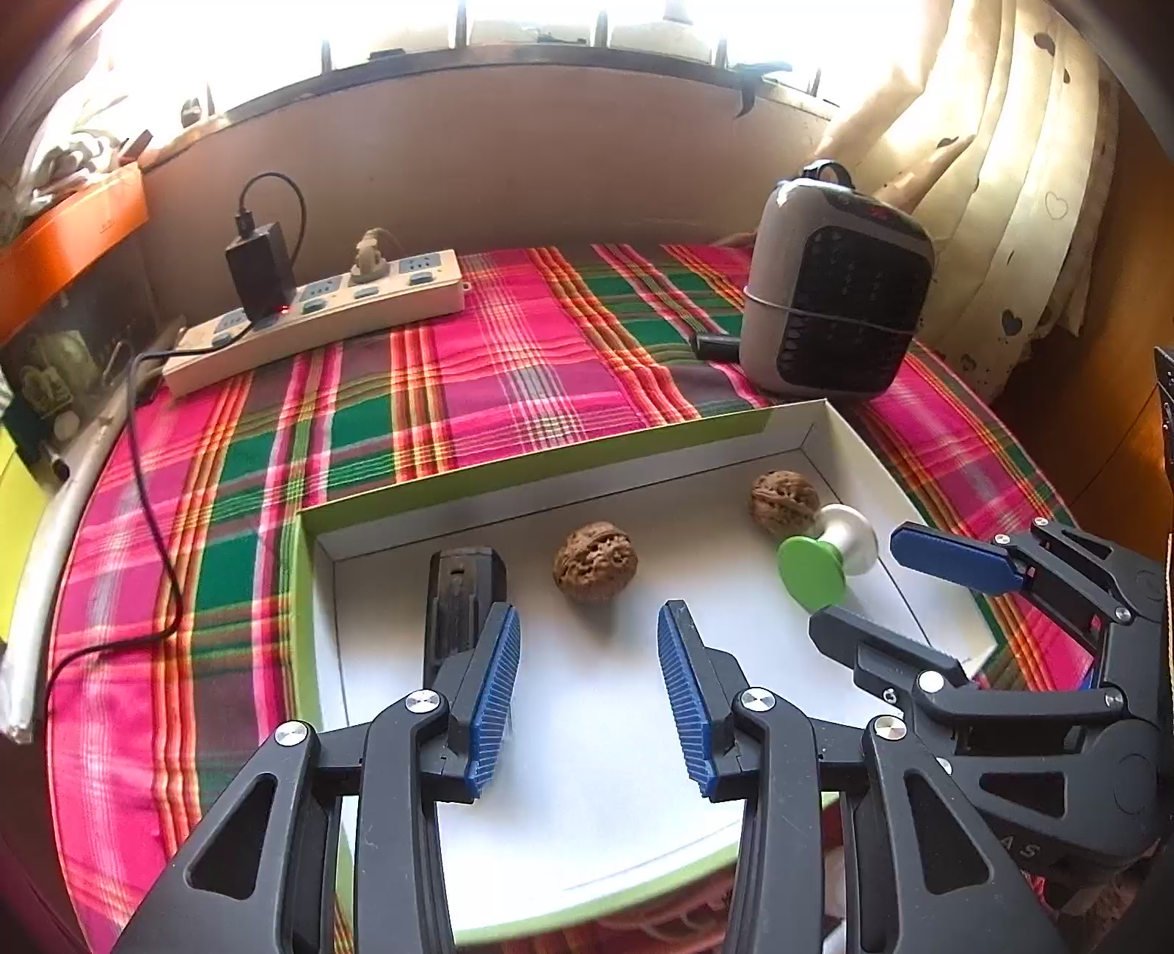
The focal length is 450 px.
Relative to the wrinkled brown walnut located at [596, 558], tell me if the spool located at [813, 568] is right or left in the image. right
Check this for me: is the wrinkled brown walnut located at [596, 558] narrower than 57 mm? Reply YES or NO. YES
